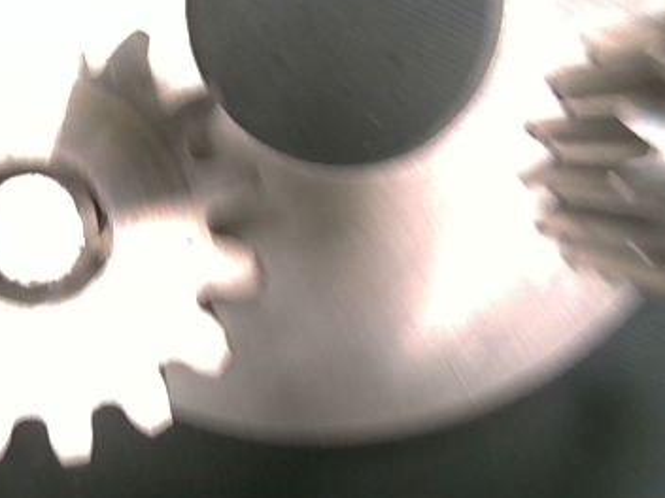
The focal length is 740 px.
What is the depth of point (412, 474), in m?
0.134
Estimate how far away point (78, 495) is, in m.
0.127
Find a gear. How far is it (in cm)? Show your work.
Position in the image: (8, 317)
Edge pixels: (9, 69), (31, 417)
Size in pixels = √((31 - 9)² + (417 - 69)²) = 349 px
True size ≈ 3.6 cm
Distance = focal length · true size / size in pixels = 740 · 3.6 / 349 = 7.6 cm
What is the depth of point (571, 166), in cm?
10.6
